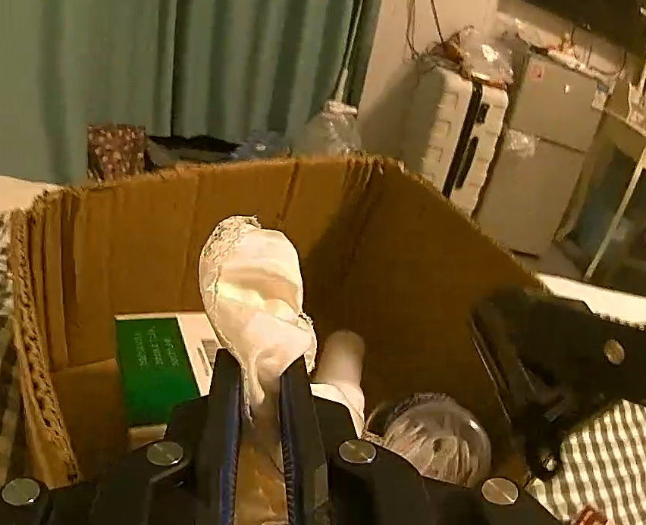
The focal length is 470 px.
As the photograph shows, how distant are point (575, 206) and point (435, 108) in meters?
0.902

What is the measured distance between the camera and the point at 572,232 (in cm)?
202.4

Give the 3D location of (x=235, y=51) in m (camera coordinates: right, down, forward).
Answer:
(-0.364, -0.925, 1.868)

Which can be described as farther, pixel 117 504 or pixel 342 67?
pixel 342 67

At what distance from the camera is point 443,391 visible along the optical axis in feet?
1.087

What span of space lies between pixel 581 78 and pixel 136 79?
5.949 ft

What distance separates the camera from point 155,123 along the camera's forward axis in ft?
6.513

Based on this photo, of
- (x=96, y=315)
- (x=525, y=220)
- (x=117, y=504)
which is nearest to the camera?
(x=117, y=504)

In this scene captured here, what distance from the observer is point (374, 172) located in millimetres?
351

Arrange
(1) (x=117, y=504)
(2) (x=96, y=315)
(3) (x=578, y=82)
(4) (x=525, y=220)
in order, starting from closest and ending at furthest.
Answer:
(1) (x=117, y=504) → (2) (x=96, y=315) → (3) (x=578, y=82) → (4) (x=525, y=220)

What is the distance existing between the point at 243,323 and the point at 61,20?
1247 millimetres

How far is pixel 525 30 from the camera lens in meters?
1.690

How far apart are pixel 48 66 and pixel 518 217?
1.747 m

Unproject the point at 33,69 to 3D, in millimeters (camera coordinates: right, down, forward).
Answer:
(-729, -498, 955)

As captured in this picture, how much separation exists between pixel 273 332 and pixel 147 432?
0.106 m

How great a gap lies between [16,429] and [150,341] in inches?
4.25

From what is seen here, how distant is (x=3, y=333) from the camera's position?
25.3 centimetres

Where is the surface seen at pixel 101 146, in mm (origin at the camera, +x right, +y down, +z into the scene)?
(-787, -416, 1501)

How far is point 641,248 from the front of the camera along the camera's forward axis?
1.539m

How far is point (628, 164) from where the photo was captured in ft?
5.324

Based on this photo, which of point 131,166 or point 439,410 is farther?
point 131,166

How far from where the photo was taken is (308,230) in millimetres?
347

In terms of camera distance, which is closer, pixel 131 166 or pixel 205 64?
pixel 131 166
